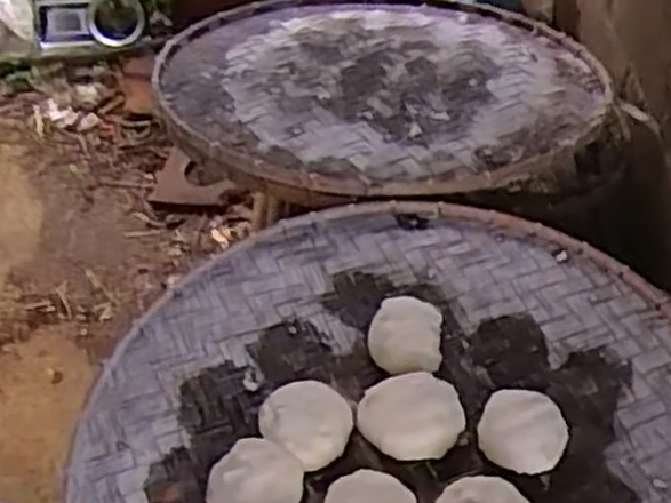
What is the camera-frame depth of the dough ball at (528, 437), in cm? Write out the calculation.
Edge pixels: (476, 432), (569, 432)
Real size parallel to the image plane: about 10.0 cm
Size in the image = 569 - 476 = 93 px
Focal length: about 890 px
Distance = focal length * real size / size in the image = 890 * 10.0 / 93 = 95.7 cm
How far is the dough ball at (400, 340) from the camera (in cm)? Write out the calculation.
Edge pixels: (403, 295), (403, 374)
Real size parallel to the image plane: about 9.1 cm
Size in the image = 374 - 295 = 79 px
Distance = focal length * real size / size in the image = 890 * 9.1 / 79 = 102.5 cm
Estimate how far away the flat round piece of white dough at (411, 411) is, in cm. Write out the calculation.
Edge pixels: (356, 417), (465, 417)
Real size parallel to the image plane: about 11.7 cm
Size in the image = 465 - 356 = 109 px
Distance = focal length * real size / size in the image = 890 * 11.7 / 109 = 95.5 cm
